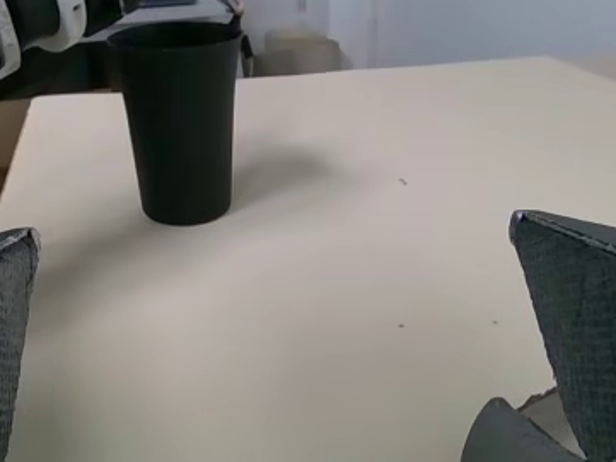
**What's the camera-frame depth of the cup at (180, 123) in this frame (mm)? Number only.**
382

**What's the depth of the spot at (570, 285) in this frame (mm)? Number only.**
93

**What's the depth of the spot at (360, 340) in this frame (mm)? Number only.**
324

